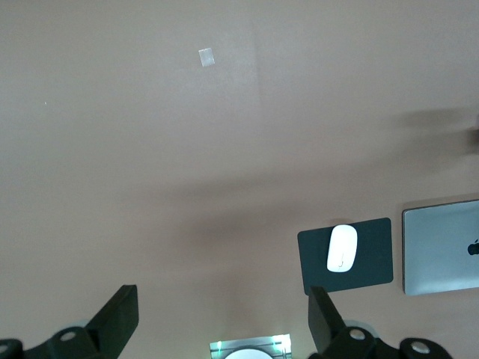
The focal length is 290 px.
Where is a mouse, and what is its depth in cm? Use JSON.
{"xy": [343, 243], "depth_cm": 62.6}
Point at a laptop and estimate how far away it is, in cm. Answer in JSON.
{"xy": [439, 233], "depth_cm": 63.5}
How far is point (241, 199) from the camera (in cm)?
61.7
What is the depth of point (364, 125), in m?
0.58
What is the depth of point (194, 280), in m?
0.66
